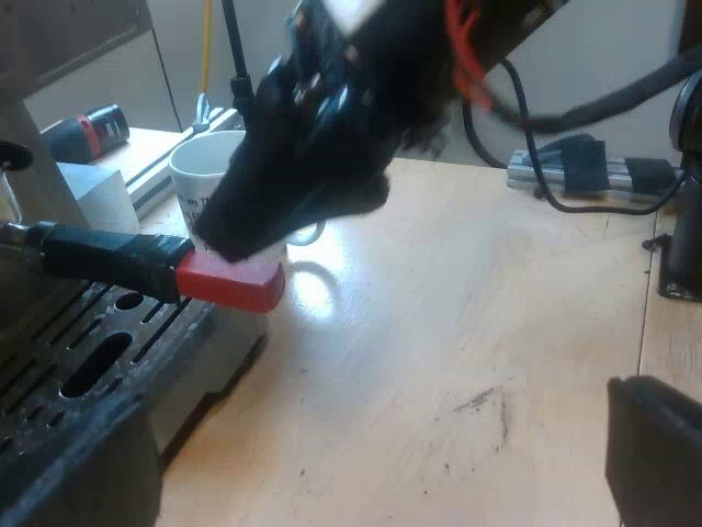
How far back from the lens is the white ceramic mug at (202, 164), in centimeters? 56 centimeters
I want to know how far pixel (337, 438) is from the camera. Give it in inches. 16 inches
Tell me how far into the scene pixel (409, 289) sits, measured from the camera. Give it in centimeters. 52 centimeters
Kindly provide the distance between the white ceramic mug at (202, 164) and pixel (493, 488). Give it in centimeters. 35 centimeters
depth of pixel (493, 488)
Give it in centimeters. 37 centimeters
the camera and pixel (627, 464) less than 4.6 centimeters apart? no
